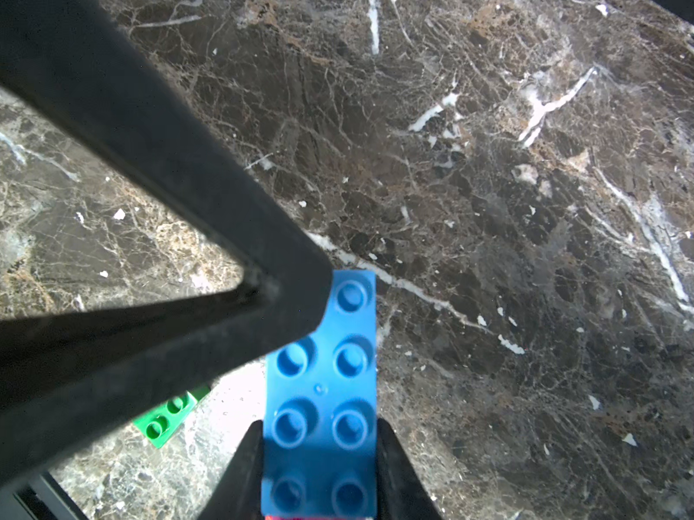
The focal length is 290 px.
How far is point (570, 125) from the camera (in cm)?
19.3
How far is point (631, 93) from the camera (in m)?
0.195
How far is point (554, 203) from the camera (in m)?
0.188
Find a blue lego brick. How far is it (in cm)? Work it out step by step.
Location: (320, 419)
Edge pixels: (267, 394), (376, 394)
Apparent span = 376 - 267 = 109 px
Physical span: about 2.9 cm
Distance = focal length * physical span / apparent span = 290 * 2.9 / 109 = 7.7 cm
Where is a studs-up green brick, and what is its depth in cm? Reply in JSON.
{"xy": [158, 423], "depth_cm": 15.5}
